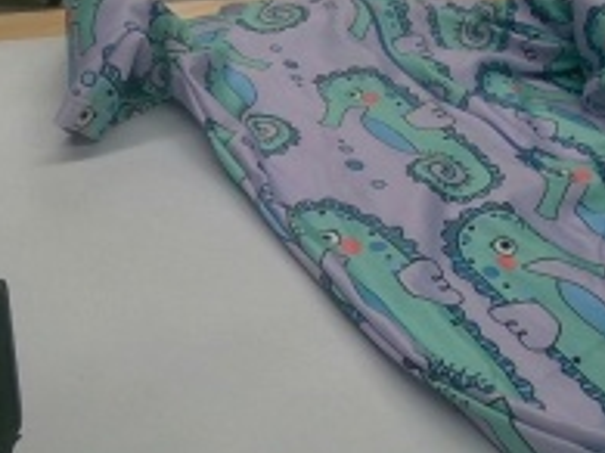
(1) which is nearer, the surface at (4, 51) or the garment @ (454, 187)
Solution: garment @ (454, 187)
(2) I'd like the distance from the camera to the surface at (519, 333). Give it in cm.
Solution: 22.9
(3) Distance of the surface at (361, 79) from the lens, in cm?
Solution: 37.0
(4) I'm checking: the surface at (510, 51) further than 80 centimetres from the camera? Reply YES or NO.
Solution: NO
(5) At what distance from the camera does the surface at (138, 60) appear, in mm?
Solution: 296
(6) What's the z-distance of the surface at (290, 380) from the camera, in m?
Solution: 0.199
